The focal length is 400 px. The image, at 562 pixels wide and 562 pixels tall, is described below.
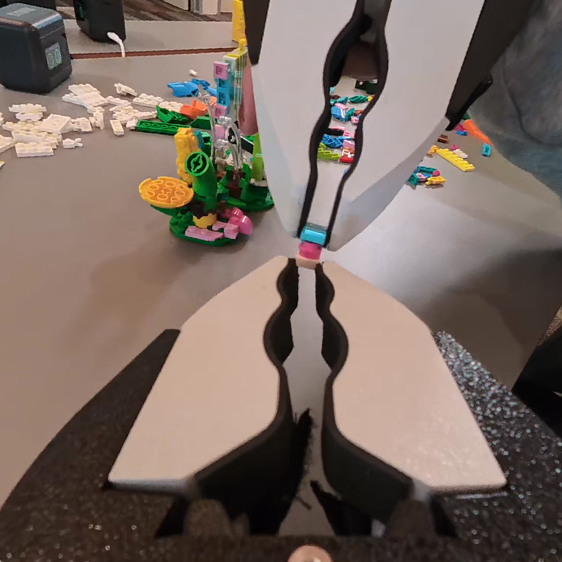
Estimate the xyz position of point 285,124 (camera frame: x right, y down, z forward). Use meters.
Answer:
(0.002, -0.049, 0.128)

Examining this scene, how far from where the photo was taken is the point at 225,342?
9.2 centimetres

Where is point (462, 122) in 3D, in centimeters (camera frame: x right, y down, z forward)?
(25.4, -21.9, 54.5)

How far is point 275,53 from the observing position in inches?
4.95

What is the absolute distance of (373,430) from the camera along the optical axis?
7.0 centimetres

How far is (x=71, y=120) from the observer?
364mm

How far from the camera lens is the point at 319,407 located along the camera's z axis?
7.49 inches

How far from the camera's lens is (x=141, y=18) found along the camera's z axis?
376.7 cm

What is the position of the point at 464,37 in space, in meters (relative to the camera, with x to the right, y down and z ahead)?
(0.055, -0.072, 0.118)

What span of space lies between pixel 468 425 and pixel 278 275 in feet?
0.210

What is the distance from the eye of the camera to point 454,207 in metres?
0.367

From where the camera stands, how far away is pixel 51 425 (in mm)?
168

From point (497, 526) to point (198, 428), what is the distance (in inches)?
1.96

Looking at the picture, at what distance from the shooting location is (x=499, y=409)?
73mm

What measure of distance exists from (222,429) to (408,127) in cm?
10.3
